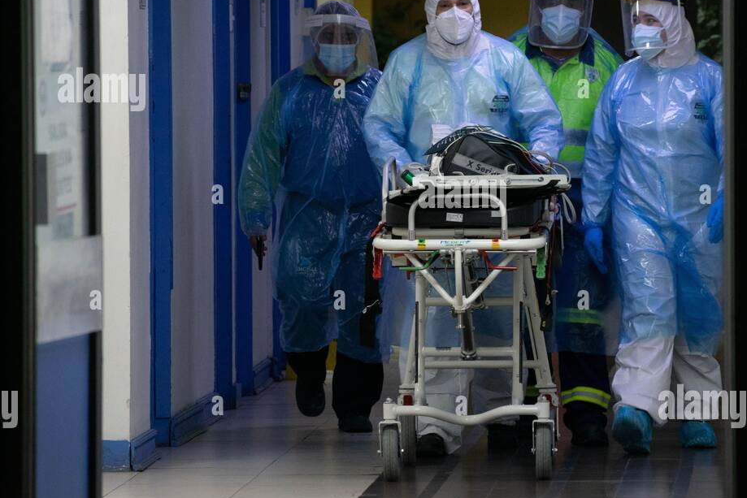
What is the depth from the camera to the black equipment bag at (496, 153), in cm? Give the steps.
Edges: (426, 154), (543, 155)
True size parallel to the image plane ≈ 36.7 cm
Apparent size = √((543 − 426)² + (155 − 154)²) = 117 px
Focal length ≈ 1530 px
Depth = focal length × true size / apparent size = 1530 × 36.7 / 117 = 479.9 cm
